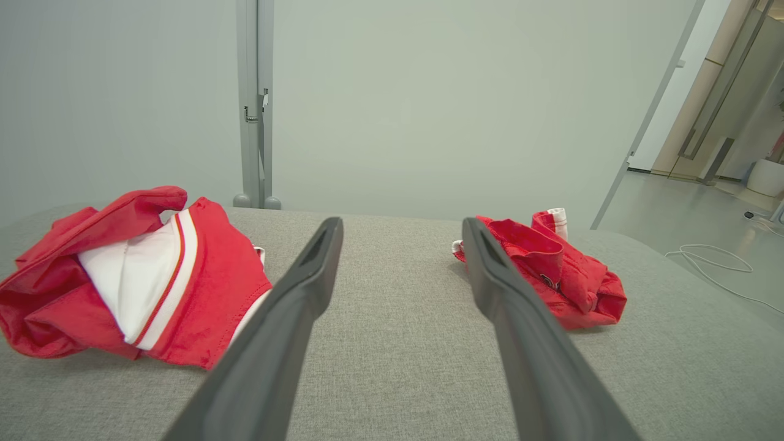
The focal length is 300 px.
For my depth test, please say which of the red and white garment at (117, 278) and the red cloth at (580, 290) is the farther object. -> The red cloth.
